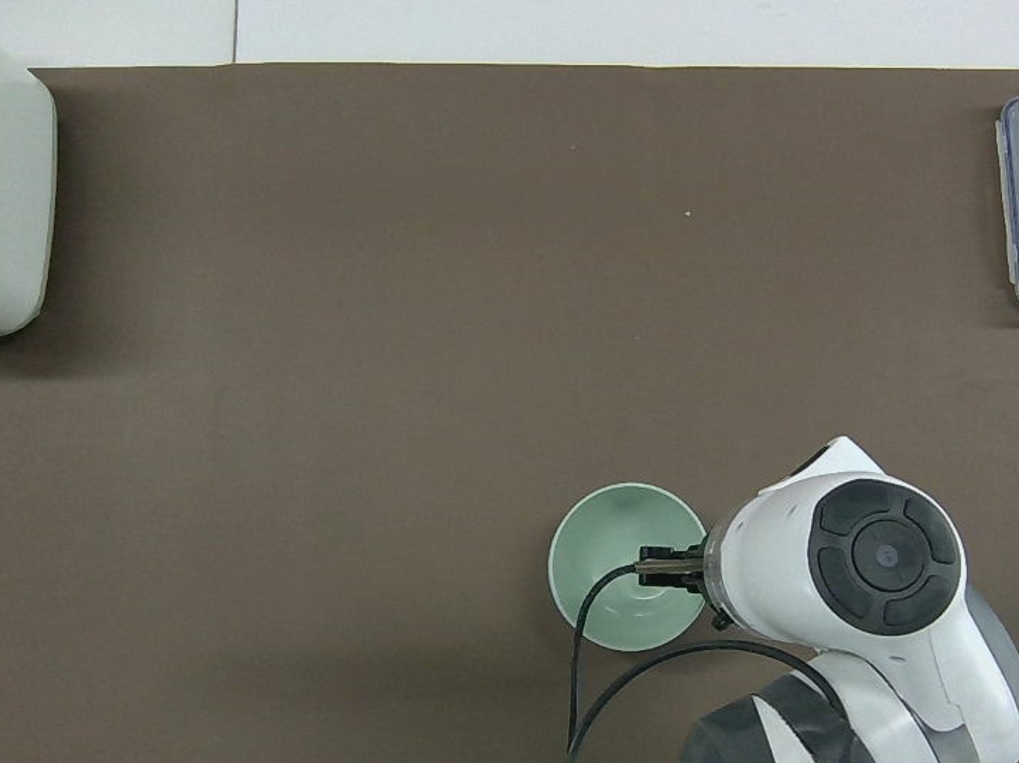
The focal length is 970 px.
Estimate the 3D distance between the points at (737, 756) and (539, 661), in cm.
42.1
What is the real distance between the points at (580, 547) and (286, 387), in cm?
30.7
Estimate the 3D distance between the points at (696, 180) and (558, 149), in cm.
13.0
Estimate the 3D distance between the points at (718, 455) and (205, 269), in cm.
49.5
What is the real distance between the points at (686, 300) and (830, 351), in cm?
13.8
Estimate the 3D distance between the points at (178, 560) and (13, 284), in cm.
27.0
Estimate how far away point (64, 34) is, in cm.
91.3
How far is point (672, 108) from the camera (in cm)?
89.5
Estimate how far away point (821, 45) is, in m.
0.907
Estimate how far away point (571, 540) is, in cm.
80.8
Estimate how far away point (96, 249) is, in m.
0.884
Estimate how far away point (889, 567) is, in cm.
42.2
